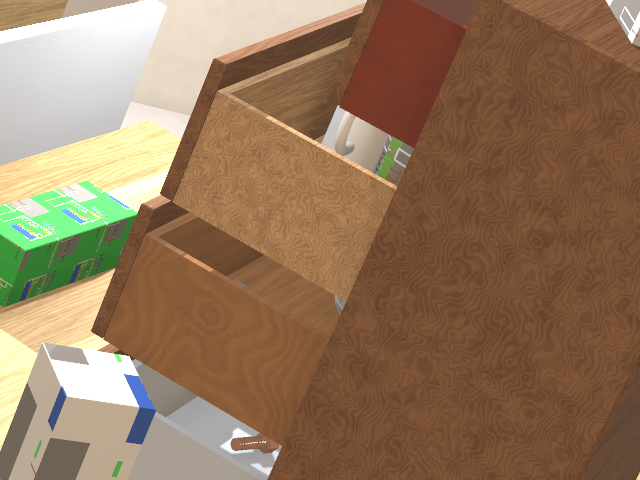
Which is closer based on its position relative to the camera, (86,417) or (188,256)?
(86,417)

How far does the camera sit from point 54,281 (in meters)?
2.267

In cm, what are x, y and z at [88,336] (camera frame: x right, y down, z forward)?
(-22.2, 9.3, 221.9)

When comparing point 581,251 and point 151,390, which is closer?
point 581,251

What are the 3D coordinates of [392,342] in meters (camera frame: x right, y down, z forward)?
(0.056, 0.078, 1.769)

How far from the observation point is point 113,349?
1915 millimetres

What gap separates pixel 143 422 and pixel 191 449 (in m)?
0.167

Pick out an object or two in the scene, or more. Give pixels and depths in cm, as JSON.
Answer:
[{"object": "box", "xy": [59, 239], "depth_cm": 222.9}]

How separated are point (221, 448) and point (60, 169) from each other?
55.1 centimetres

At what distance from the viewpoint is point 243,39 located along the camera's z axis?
198.96 inches

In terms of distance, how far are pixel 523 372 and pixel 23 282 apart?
65.0 centimetres

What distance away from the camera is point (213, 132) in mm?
1810

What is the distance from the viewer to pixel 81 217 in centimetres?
229.1

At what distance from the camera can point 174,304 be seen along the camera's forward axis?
6.102 ft

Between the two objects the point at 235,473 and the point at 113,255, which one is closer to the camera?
the point at 235,473

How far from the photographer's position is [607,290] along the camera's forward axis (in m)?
1.690

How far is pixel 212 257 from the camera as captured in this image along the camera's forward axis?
2.019m

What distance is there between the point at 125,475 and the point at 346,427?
0.590 ft
